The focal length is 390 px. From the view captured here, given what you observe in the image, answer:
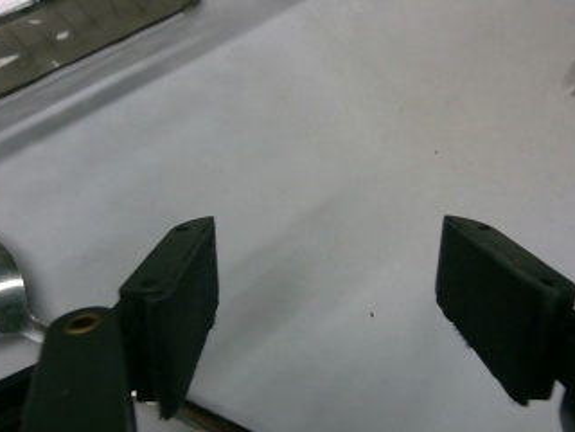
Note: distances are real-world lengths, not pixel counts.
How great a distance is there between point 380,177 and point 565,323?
105 mm

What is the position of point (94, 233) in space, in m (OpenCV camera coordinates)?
(-0.069, 0.006, 0.141)

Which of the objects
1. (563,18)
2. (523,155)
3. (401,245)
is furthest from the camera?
(563,18)

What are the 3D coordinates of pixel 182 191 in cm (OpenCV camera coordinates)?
(-4.0, -0.9, 15.1)

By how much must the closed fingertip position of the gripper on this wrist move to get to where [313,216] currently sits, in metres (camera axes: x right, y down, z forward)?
(-0.002, -0.007, 0.041)

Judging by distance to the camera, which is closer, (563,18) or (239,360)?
(239,360)

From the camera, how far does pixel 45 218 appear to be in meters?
0.14

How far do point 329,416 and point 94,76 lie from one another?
0.527 feet

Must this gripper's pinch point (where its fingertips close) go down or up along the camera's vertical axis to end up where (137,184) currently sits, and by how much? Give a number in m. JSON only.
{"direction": "up", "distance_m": 0.020}

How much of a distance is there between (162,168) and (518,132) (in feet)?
0.54

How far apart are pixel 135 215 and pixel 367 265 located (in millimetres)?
89

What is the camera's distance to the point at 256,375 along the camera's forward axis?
13.1 centimetres

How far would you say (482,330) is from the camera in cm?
8.2

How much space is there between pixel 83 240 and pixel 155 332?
9.1 cm

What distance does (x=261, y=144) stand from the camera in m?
0.16

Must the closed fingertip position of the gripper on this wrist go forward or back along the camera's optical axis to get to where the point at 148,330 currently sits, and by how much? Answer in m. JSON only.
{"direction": "back", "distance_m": 0.048}

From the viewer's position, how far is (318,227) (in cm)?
15.3

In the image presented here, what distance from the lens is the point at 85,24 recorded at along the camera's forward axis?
0.15 meters

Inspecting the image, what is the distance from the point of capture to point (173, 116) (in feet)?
0.53

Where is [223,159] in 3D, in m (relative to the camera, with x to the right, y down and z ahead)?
(-0.026, -0.023, 0.158)

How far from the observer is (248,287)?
5.57 inches

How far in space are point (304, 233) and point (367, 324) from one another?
0.135 ft

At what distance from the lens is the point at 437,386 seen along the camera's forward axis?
0.14 metres

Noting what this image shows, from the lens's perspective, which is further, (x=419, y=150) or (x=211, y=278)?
(x=419, y=150)

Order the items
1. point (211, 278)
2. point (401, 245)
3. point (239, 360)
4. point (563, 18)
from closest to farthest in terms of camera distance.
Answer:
point (211, 278), point (239, 360), point (401, 245), point (563, 18)

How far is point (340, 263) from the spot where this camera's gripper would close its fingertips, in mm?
38
